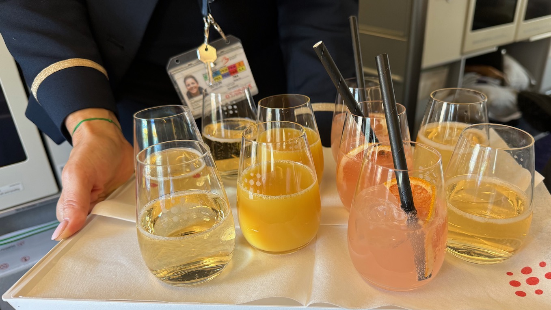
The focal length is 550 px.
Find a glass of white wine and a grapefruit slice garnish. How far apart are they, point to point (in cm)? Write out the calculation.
Glass of white wine: pixel (182, 213), depth ≈ 41.6 cm
Grapefruit slice garnish: pixel (356, 160), depth ≈ 46.0 cm
Gap across the image ≈ 14.1 cm
Depth gap = 46.0 - 41.6 = 4.4 cm
Straight-line distance = √(gap across the image² + depth gap²) = √(14.1² + 4.4²) = 14.8 cm
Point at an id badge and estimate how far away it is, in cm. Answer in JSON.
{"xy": [221, 72], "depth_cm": 62.6}
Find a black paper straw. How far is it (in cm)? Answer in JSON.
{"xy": [402, 167], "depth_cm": 37.0}
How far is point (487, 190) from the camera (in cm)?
42.6
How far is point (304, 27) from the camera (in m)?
0.687
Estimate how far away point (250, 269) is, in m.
0.418
